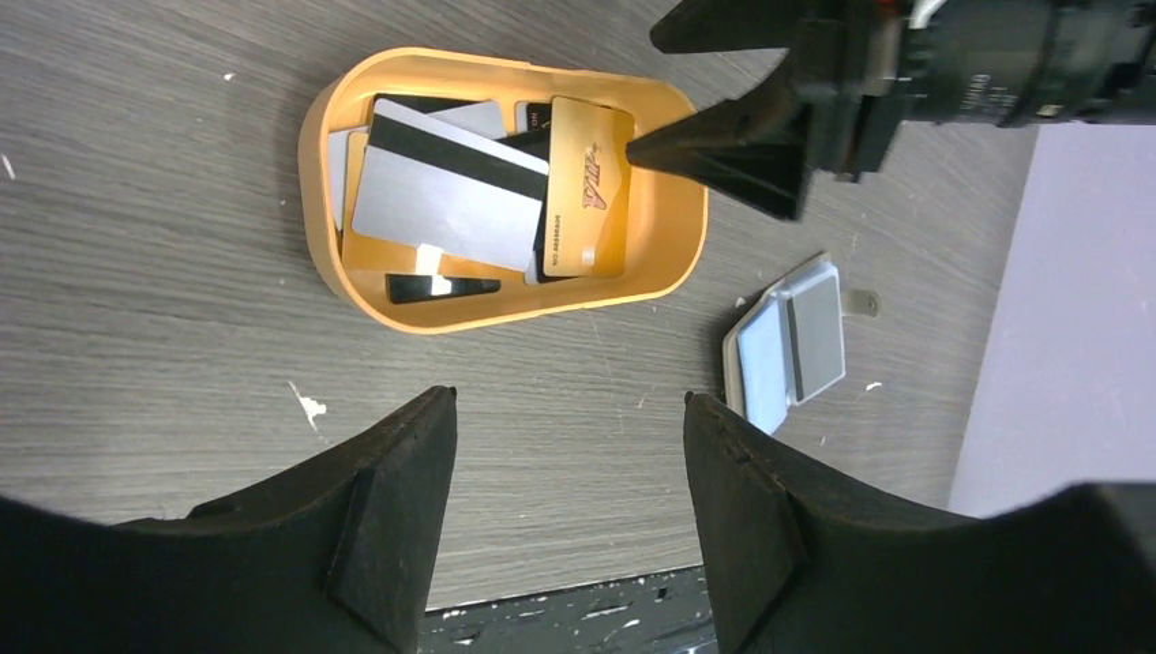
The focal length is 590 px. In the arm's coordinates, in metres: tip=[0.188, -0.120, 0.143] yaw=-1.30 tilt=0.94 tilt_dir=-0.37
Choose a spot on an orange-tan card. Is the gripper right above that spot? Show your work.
Orange-tan card: pixel (586, 190)
Going straight down, the gripper lands at: (375, 331)
Offset right in the image ~ 0.106 m
Offset up in the image ~ 0.063 m
Image right, in the arm's axes = (cos(yaw), sin(yaw)) = (cos(-1.30), sin(-1.30)) = (0.267, -0.964)
Image up, in the arm's axes = (-sin(yaw), cos(yaw)) = (0.964, 0.267)
Move = offset right * image right + offset up * image up = 0.106 * (0.267, -0.964) + 0.063 * (0.964, 0.267) = (0.089, -0.085) m
New position = tip + move = (0.188, -0.120) + (0.089, -0.085) = (0.277, -0.205) m
Distance to move = sqrt(0.089**2 + (-0.085)**2) = 0.123 m
Lined up (within 0.02 m)? 0.123 >= 0.02, so no
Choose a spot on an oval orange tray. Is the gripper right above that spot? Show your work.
Oval orange tray: pixel (682, 232)
Going straight down, the gripper lands at: (375, 331)
Offset right in the image ~ 0.153 m
Offset up in the image ~ 0.042 m
Image right, in the arm's axes = (cos(yaw), sin(yaw)) = (cos(-1.30), sin(-1.30)) = (0.267, -0.964)
Image up, in the arm's axes = (-sin(yaw), cos(yaw)) = (0.964, 0.267)
Move = offset right * image right + offset up * image up = 0.153 * (0.267, -0.964) + 0.042 * (0.964, 0.267) = (0.081, -0.136) m
New position = tip + move = (0.188, -0.120) + (0.081, -0.136) = (0.269, -0.256) m
Distance to move = sqrt(0.081**2 + (-0.136)**2) = 0.158 m
Lined up (within 0.02 m)? 0.158 >= 0.02, so no
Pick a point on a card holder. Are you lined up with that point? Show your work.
Card holder: pixel (788, 348)
Going straight down, the gripper lands at: (375, 331)
Offset right in the image ~ 0.293 m
Offset up in the image ~ -0.042 m
Image right, in the arm's axes = (cos(yaw), sin(yaw)) = (cos(-1.30), sin(-1.30)) = (0.267, -0.964)
Image up, in the arm's axes = (-sin(yaw), cos(yaw)) = (0.964, 0.267)
Move = offset right * image right + offset up * image up = 0.293 * (0.267, -0.964) + (-0.042) * (0.964, 0.267) = (0.038, -0.294) m
New position = tip + move = (0.188, -0.120) + (0.038, -0.294) = (0.226, -0.414) m
Distance to move = sqrt(0.038**2 + (-0.294)**2) = 0.296 m
Lined up (within 0.02 m)? 0.296 >= 0.02, so no
